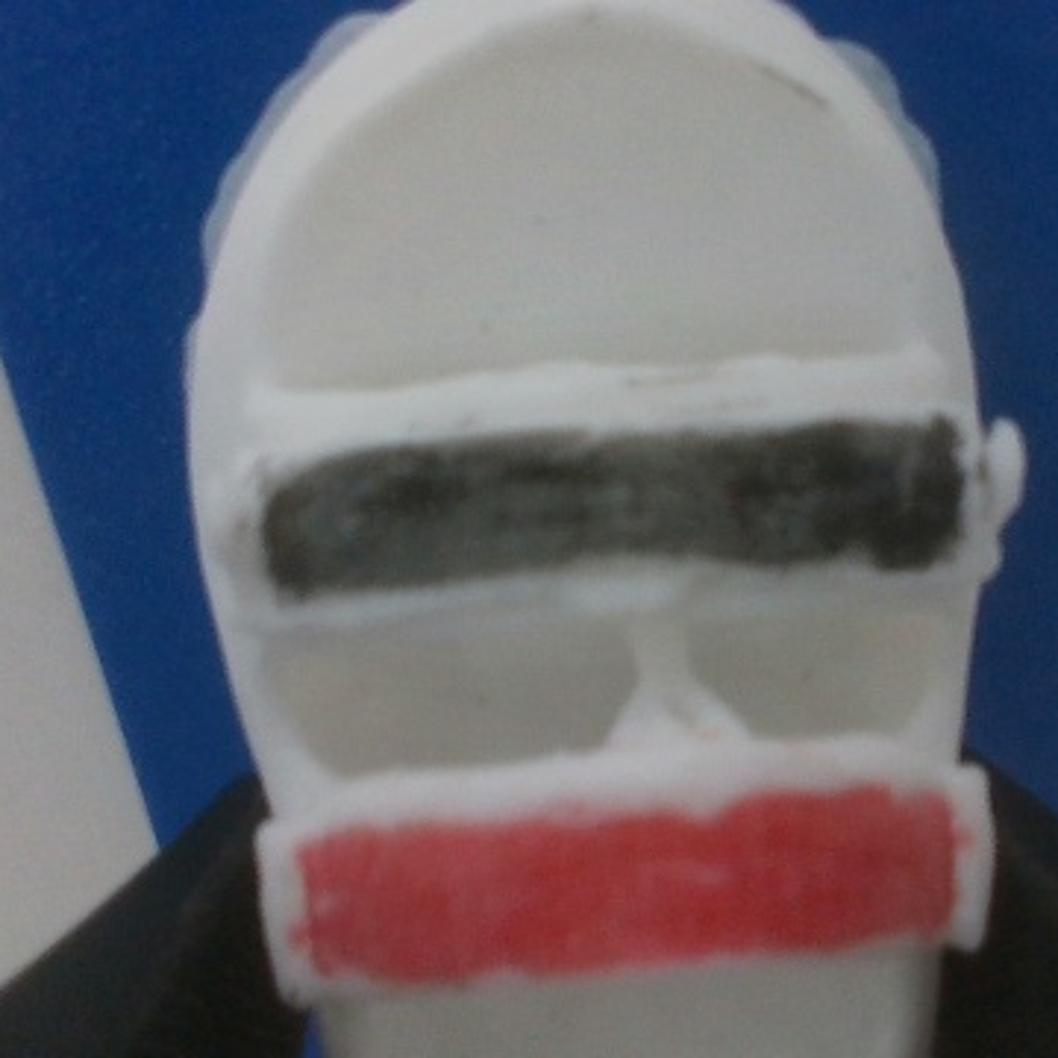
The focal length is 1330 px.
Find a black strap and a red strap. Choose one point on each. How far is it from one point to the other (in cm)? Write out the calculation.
Black strap: at (612, 506), depth: about 8.2 cm
Red strap: at (621, 889), depth: about 8.2 cm
Offset in the image plane: about 2.4 cm
Depth offset = 8.2 - 8.2 = 0.0 cm
Total distance = sqrt(offset in the image plane^2 + depth offset^2) = sqrt(2.4^2 + 0.0^2) = 2.4 cm
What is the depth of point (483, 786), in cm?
8.4
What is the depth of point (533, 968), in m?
0.083
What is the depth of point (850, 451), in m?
0.082
